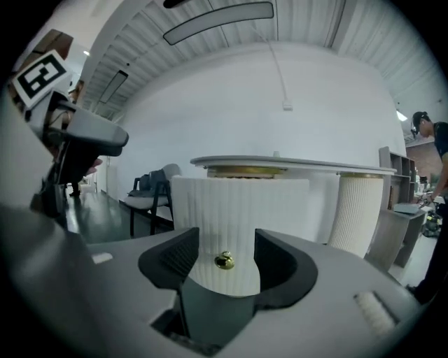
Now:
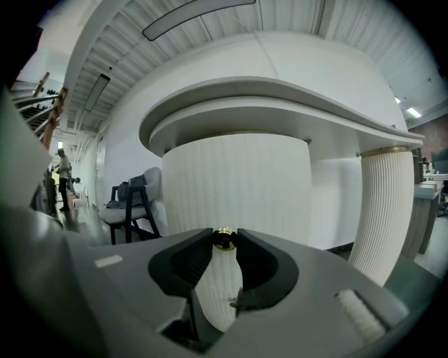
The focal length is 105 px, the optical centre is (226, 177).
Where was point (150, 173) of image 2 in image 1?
[169, 168]
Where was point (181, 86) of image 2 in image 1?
[199, 92]
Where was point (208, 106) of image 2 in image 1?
[237, 161]
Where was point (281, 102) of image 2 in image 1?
[266, 161]
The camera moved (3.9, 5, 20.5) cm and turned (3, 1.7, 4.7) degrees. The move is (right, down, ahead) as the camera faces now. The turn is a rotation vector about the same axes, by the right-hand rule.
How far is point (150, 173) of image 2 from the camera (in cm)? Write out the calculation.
Match in image 1: (169, 168)
Lens distortion: too large to triangulate
Estimated depth ≈ 87.0 cm
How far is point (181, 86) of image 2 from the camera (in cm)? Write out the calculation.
Match in image 1: (199, 92)
Lens distortion: too large to triangulate
Estimated depth ≈ 84.0 cm
